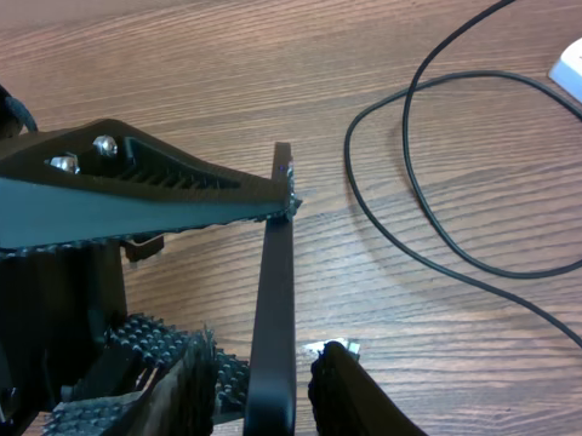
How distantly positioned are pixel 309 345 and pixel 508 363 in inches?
5.82

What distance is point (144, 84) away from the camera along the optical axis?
41.2cm

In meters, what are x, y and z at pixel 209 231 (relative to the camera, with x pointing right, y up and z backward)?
(-0.073, -0.012, -0.348)

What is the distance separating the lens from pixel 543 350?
29.9 cm

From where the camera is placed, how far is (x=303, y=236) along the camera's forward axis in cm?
34.1

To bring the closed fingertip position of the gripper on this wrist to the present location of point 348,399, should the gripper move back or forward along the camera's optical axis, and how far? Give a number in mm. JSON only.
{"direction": "back", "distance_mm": 27}

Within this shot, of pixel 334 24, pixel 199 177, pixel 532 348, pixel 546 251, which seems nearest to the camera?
pixel 199 177

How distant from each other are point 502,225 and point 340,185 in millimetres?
139

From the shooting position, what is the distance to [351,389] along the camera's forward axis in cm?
6.9

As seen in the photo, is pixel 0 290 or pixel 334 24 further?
pixel 334 24

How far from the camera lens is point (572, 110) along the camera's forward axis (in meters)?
0.367

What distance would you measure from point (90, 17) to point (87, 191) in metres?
0.459

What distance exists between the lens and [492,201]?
0.342m

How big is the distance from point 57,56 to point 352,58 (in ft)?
1.090

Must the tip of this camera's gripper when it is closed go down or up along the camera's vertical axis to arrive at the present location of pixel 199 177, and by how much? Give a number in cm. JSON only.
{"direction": "up", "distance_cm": 4.6}

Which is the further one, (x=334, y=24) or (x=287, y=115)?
(x=334, y=24)

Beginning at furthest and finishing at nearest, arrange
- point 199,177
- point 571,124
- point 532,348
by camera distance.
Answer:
point 571,124 > point 532,348 > point 199,177

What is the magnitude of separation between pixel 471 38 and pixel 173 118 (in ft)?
1.027

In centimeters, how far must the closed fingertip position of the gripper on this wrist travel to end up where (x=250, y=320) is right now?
23.3

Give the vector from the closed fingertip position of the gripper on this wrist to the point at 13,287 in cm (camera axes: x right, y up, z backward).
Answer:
(-7.3, 1.5, -1.2)

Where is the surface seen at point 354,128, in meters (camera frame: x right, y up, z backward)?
(0.060, 0.085, -0.376)

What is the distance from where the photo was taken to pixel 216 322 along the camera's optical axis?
1.051 feet

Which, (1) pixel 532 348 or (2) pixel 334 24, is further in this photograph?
(2) pixel 334 24

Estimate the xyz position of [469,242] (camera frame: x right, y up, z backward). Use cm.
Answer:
(14.8, -2.1, -33.1)

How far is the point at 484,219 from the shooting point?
33.7cm

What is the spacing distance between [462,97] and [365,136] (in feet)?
0.334

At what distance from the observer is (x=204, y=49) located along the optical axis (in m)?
0.424
